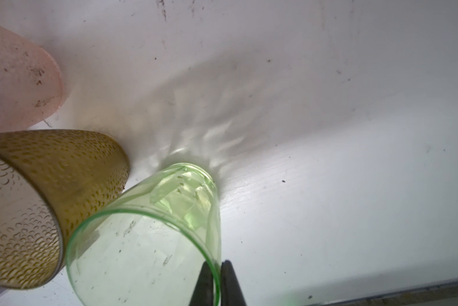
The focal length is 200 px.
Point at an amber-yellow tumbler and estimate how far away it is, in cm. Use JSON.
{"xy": [6, 225], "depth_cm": 11.1}
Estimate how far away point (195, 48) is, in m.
0.127
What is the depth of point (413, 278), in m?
0.162
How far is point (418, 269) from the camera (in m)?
0.158
